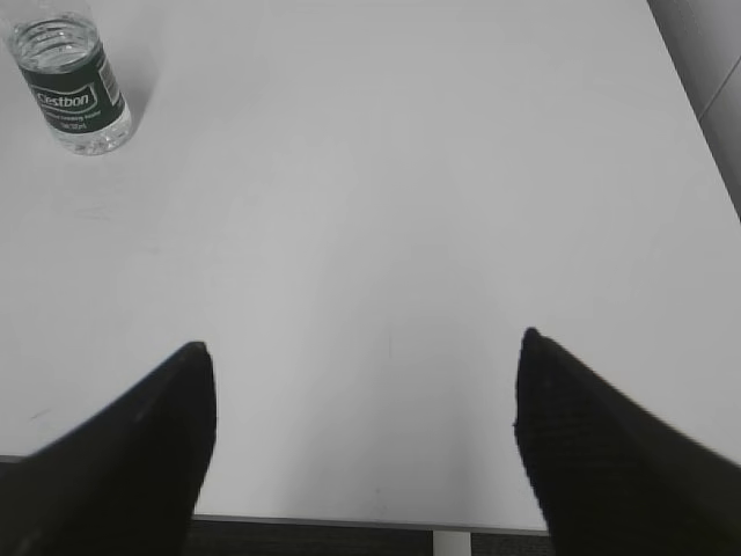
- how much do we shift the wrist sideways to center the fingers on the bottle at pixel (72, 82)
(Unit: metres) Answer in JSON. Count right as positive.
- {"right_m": -0.190}
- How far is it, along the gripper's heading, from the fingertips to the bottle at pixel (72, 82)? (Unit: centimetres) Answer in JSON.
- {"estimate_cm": 30.0}
